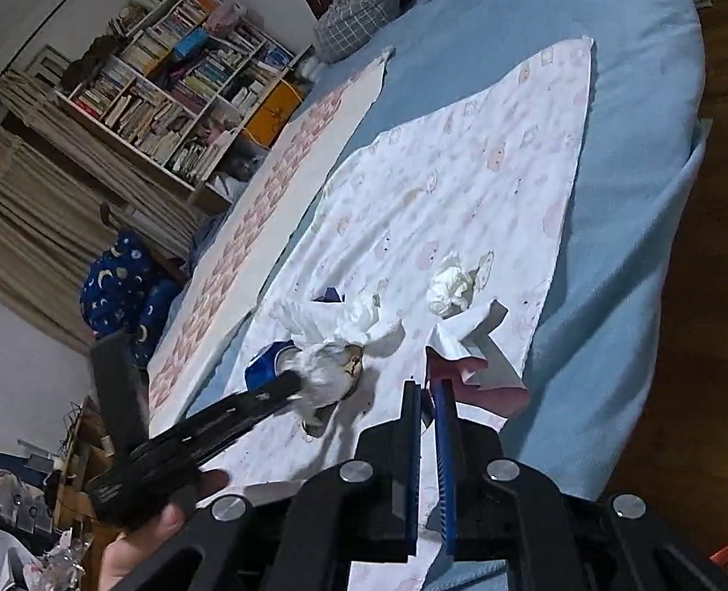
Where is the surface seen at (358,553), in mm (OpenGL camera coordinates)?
(-3, -52, -71)

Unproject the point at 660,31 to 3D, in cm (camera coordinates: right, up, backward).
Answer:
(34.4, 32.5, -31.5)

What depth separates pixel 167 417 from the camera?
36.31 inches

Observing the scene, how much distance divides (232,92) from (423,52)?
7.000 ft

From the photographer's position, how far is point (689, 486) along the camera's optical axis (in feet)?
1.413

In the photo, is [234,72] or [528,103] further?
[234,72]

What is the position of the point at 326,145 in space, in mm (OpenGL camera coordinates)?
(-109, 401, -1048)

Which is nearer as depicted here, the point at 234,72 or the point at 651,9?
the point at 651,9

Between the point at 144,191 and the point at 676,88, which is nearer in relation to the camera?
the point at 676,88

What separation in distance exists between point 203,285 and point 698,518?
1523 millimetres

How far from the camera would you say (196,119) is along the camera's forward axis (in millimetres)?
2370

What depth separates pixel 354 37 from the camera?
5.405 ft

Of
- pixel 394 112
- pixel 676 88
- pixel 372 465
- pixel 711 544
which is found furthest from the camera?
pixel 394 112

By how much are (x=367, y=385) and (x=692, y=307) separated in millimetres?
626

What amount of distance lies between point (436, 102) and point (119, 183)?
2.474 metres

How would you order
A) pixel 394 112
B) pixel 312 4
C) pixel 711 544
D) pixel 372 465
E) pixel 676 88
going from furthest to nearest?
pixel 312 4, pixel 394 112, pixel 711 544, pixel 676 88, pixel 372 465

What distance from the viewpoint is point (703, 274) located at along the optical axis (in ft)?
1.851

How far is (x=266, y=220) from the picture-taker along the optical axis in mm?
1171

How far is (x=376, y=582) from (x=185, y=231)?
2795 millimetres

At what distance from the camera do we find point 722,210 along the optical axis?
0.569m

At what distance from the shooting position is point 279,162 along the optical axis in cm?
151.4

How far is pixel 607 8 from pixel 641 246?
0.441m

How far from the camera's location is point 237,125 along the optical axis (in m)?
2.516
